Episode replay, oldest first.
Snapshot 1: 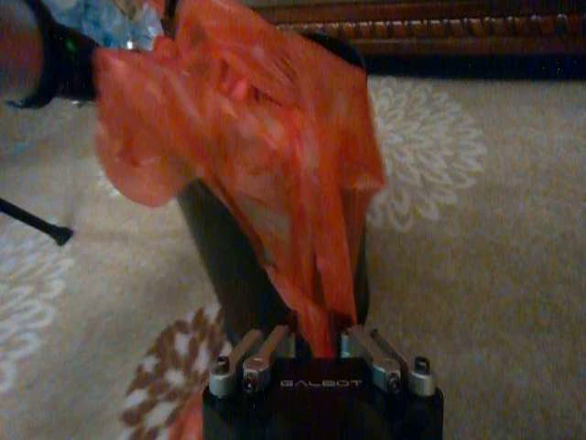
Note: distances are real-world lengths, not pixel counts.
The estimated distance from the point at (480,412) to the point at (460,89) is 60cm.
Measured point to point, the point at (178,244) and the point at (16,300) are 28cm apart.
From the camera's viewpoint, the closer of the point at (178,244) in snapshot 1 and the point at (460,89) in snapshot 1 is the point at (178,244) in snapshot 1.
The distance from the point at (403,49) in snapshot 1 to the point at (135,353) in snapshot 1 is 72cm.
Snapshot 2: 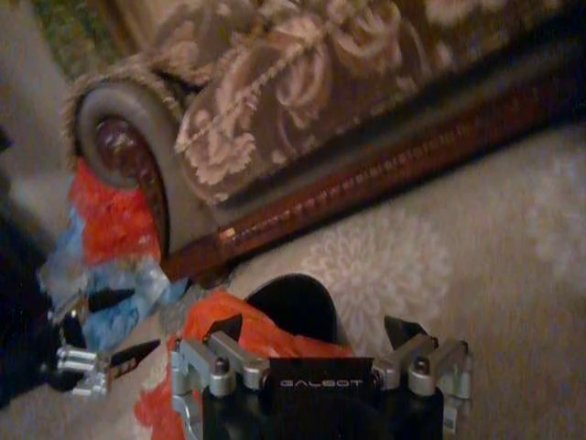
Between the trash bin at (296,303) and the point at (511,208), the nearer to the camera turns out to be the trash bin at (296,303).
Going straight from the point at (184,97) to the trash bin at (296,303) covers 63cm.
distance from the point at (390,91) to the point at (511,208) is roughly 36cm
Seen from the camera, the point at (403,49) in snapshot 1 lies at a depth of 70cm.
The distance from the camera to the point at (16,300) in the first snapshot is 52cm.
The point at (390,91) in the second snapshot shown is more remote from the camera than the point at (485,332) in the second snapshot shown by 9cm.
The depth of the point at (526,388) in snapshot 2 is 47cm.
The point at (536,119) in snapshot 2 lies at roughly 70cm from the camera.
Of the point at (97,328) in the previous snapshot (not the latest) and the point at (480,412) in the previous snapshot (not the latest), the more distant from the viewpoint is the point at (97,328) in the previous snapshot (not the latest).
